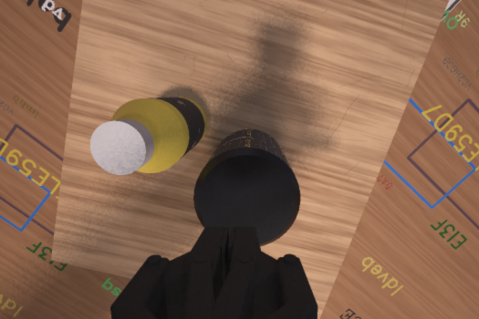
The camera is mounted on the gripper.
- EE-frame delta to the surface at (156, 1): Left: 7.9 centimeters, up: 15.7 centimeters, forward: 16.8 centimeters
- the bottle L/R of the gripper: Left
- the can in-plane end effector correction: Right: 0.7 centimeters, up: 0.9 centimeters
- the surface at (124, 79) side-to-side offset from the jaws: Left: 11.6 centimeters
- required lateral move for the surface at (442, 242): Right
